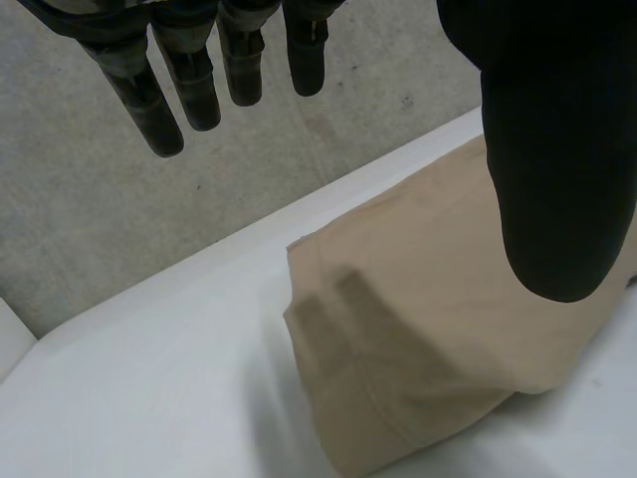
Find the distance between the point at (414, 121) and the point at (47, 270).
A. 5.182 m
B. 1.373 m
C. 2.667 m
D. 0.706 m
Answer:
D. 0.706 m
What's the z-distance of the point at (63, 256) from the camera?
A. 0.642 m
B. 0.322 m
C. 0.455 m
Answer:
A. 0.642 m
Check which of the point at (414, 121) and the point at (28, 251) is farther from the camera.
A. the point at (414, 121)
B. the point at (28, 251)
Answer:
A. the point at (414, 121)
